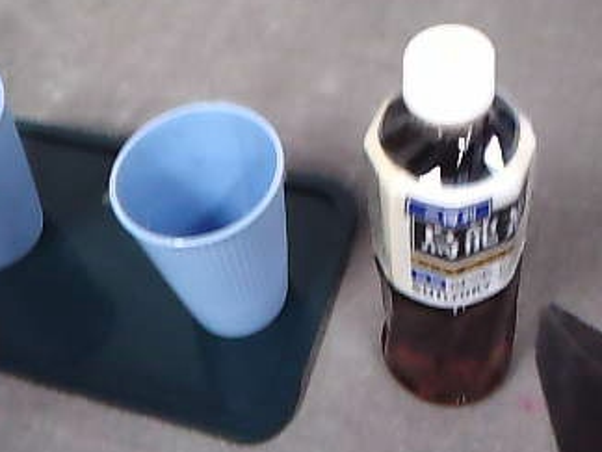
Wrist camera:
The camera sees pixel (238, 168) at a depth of 43.1 cm.
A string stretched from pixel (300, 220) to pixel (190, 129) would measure 10.7 cm.
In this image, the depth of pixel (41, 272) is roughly 49.1 cm.
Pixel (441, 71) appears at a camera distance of 27.6 cm.
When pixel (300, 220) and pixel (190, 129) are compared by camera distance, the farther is pixel (300, 220).
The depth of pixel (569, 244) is 47.2 cm.
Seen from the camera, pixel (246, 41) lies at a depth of 59.1 cm.
